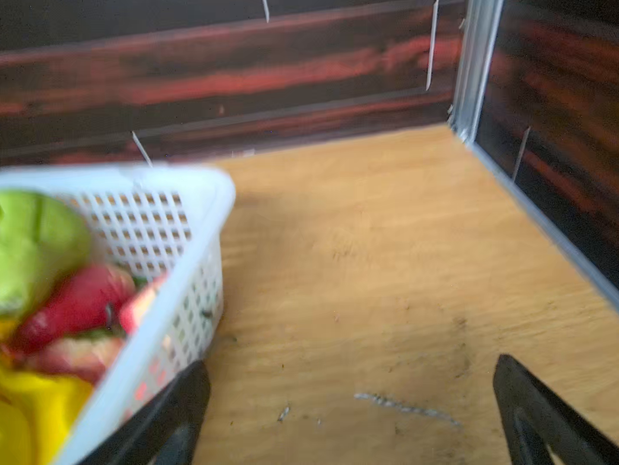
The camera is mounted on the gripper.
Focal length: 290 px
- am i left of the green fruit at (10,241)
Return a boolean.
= false
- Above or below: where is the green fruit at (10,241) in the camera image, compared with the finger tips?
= above
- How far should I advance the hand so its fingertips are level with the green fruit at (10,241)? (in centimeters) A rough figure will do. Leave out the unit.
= 8
